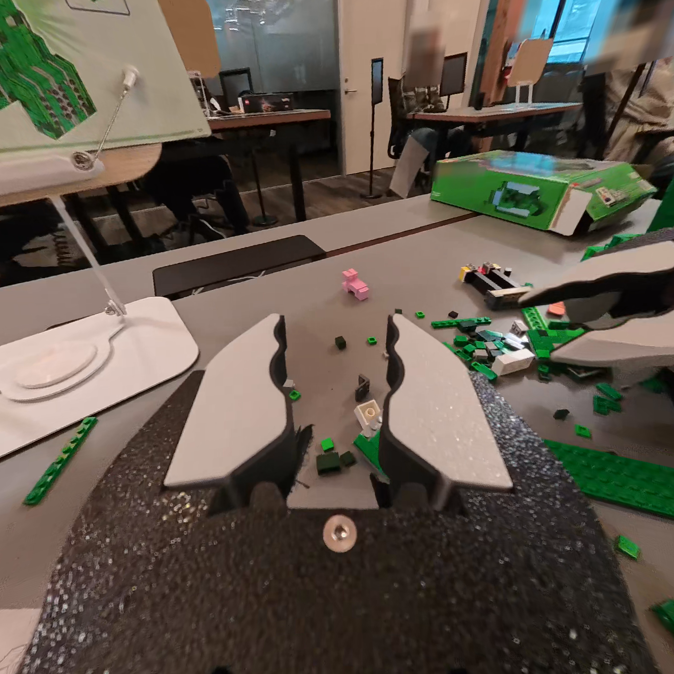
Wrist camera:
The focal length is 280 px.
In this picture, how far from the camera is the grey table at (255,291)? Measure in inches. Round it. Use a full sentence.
The grey table at (255,291) is at a depth of 15 inches.
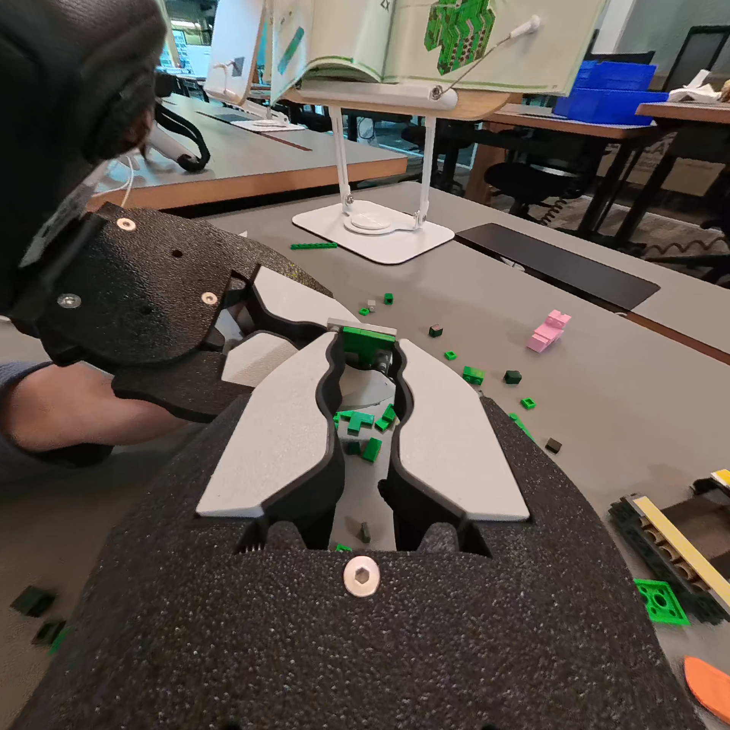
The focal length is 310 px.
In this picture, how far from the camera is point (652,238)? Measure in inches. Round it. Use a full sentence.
Point (652,238) is at a depth of 94 inches.
